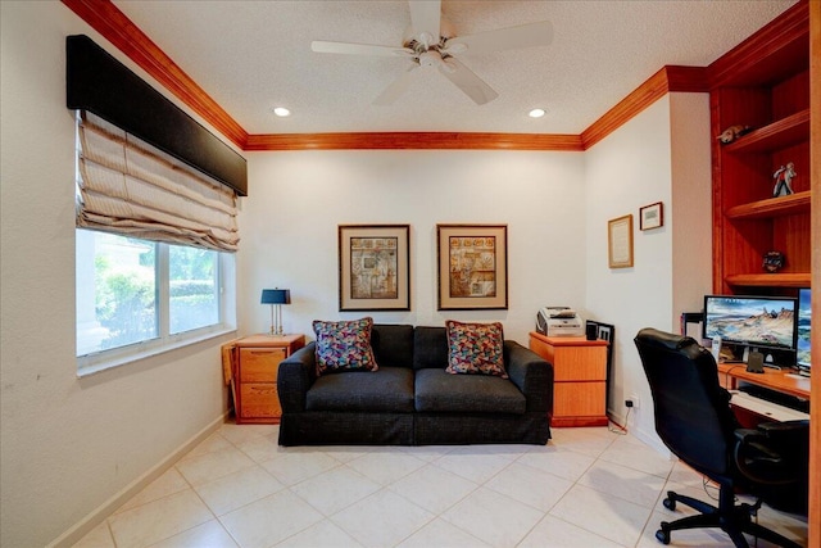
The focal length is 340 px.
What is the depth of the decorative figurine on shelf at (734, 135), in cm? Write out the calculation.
Opposite edges: (719, 143), (749, 126)
Actual size ≈ 23.2 cm
Size in pixels = √((749 − 719)² + (143 − 126)²) = 34 px
Distance from the camera = focal length × actual size ÷ size in pixels = 340 × 23.2 ÷ 34 = 232.0 cm
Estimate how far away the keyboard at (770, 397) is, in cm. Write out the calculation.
Opposite edges: (738, 386), (809, 407)
Actual size ≈ 41.0 cm
Size in pixels = √((809 − 738)² + (407 − 386)²) = 74 px
Distance from the camera = focal length × actual size ÷ size in pixels = 340 × 41.0 ÷ 74 = 188.4 cm
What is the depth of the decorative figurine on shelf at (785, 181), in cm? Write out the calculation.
Opposite edges: (786, 163), (786, 195)
Actual size ≈ 21.0 cm
Size in pixels = 195 − 163 = 32 px
Distance from the camera = focal length × actual size ÷ size in pixels = 340 × 21.0 ÷ 32 = 223.1 cm
